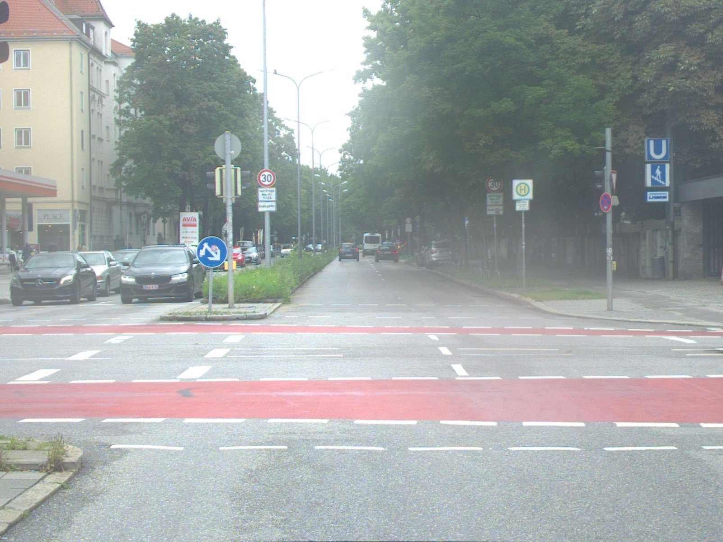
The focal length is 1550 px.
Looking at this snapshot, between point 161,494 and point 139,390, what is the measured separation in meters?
6.70

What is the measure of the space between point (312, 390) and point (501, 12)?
33322 mm

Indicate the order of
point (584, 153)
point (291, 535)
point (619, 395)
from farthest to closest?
point (584, 153), point (619, 395), point (291, 535)

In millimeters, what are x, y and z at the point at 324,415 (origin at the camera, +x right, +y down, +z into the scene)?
(-324, 1251, 13488)

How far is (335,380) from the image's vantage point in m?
16.9

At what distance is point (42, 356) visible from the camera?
2063 centimetres

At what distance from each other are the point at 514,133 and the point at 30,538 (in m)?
40.2

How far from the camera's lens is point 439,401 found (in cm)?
1447

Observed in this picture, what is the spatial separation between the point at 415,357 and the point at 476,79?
28087 mm

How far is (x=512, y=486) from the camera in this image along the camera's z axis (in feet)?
31.8

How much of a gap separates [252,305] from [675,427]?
2256 cm

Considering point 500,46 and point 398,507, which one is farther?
point 500,46

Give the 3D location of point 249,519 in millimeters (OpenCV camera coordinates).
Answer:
(-617, 1359, 8532)

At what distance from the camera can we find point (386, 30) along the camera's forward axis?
7340 cm

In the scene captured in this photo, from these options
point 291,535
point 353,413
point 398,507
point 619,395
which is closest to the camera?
point 291,535

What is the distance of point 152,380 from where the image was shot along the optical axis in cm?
1702

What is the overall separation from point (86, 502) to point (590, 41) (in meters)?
42.7

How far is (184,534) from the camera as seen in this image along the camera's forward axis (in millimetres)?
8118

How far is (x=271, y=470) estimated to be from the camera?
33.6 feet

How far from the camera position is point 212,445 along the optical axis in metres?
11.5

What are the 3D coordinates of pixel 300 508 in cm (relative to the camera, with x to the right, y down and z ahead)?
(-35, 135, 886)

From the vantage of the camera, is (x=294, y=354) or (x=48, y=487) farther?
(x=294, y=354)
